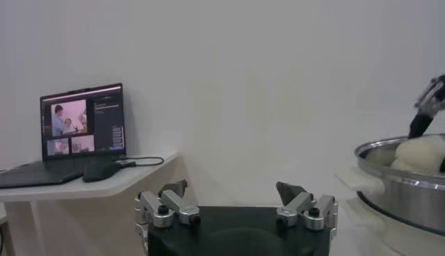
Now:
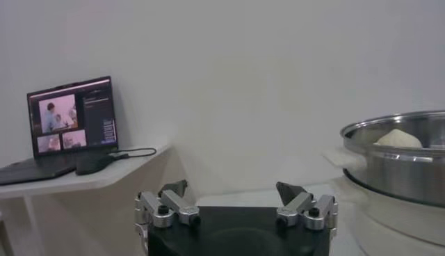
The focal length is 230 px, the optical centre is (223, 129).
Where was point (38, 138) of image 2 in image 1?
[48, 141]
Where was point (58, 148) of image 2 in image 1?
[67, 152]
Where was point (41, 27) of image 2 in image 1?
[59, 33]
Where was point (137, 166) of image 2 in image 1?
[144, 176]
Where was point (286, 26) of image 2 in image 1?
[299, 41]
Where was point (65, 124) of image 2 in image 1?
[75, 129]
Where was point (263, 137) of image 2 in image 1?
[271, 151]
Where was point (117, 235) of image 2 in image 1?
[119, 243]
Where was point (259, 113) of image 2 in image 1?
[268, 126]
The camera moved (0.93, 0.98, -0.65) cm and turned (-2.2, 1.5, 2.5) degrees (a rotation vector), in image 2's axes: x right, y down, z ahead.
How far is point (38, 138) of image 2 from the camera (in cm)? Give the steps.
Match in image 1: (48, 141)
Lens distortion: small
Corrected for the turn = (48, 141) rotated by (2.2, -1.5, -2.5) degrees = (39, 140)
Parallax in y = 140 - 138 = 2 px, too small to triangulate
Estimated depth: about 86.5 cm
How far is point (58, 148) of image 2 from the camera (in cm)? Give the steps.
Match in image 1: (67, 152)
Lens distortion: small
Corrected for the turn = (67, 152) rotated by (2.2, -1.5, -2.5) degrees = (60, 150)
Parallax in x = 60 - 58 = 2 px, too small to triangulate
Estimated depth: about 84.4 cm
